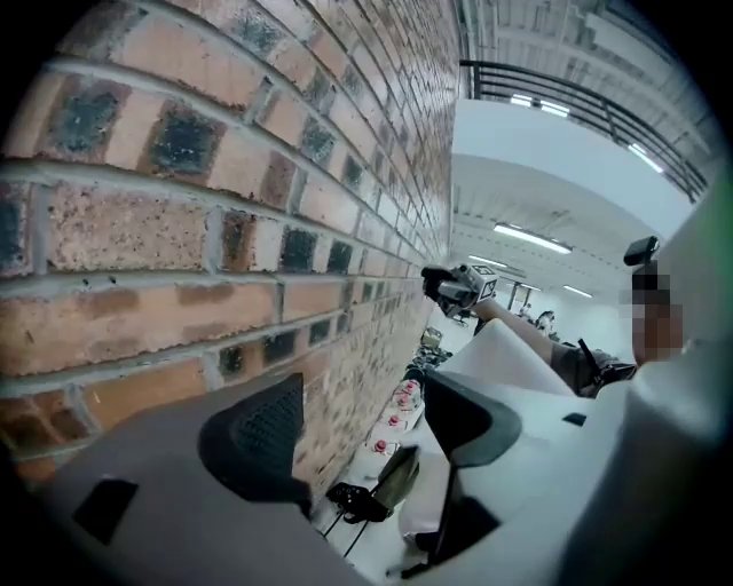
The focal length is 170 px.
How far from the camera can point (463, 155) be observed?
955 mm

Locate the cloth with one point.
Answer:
[504, 355]

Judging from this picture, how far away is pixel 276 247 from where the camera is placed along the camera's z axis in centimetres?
15.8

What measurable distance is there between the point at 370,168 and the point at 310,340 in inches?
11.40

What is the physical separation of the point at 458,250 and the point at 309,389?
597.5 centimetres

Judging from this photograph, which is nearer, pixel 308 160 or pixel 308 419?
pixel 308 160

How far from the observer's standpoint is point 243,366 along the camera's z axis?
0.153 meters

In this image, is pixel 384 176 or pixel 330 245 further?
pixel 384 176

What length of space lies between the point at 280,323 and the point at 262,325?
23mm

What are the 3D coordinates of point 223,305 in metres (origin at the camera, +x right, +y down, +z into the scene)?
(-0.120, 0.012, 0.125)

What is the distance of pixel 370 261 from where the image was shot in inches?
13.70

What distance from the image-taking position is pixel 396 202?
0.381 m

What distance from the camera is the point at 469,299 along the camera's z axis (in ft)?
1.242

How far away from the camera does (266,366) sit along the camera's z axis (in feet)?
0.597

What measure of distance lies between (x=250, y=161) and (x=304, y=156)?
6.0cm

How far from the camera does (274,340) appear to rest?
0.607ft

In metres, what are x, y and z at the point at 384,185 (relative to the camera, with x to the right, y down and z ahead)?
(0.039, -0.205, 0.305)

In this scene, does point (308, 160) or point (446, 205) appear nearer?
point (308, 160)
